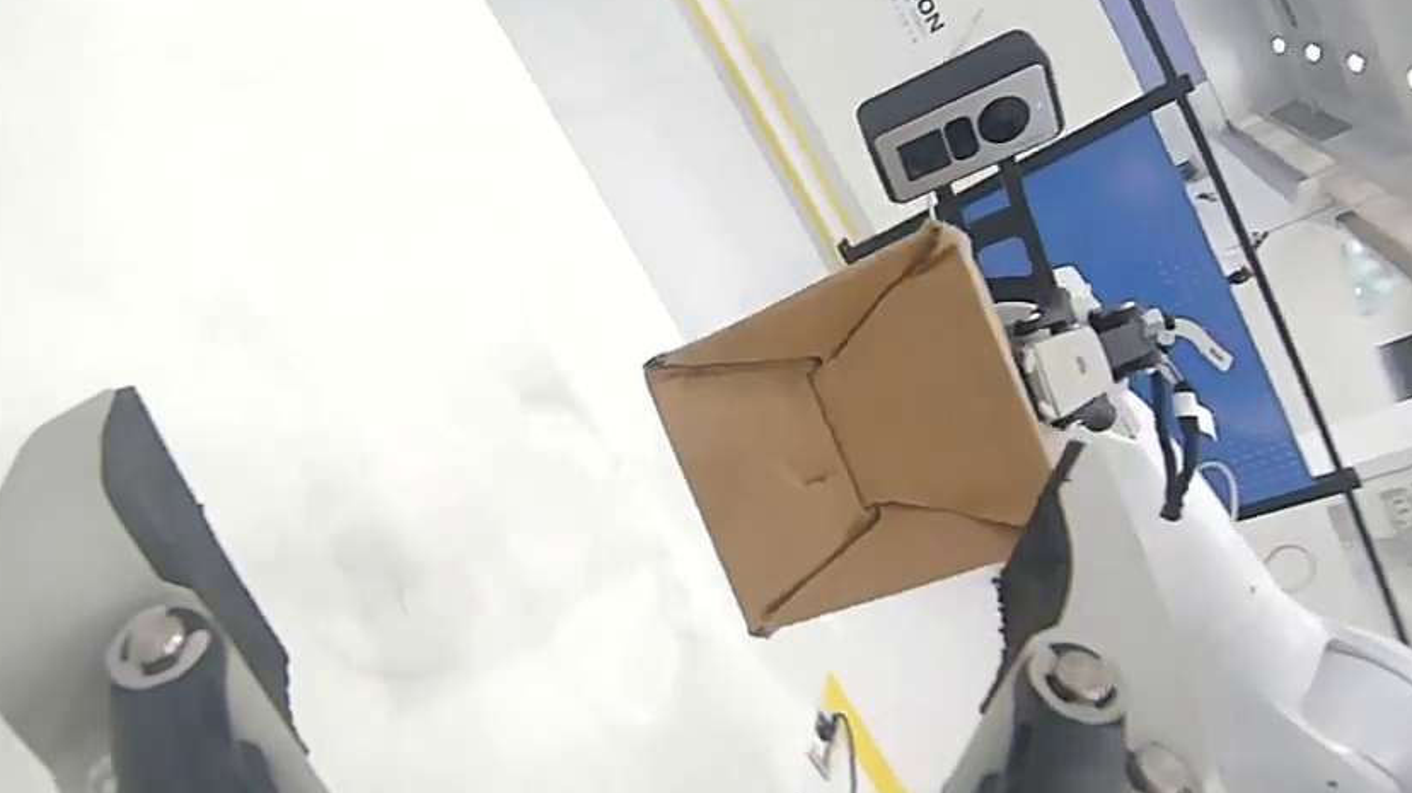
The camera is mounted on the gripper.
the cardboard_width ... 8.4 cm
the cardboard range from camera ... 20.8 cm
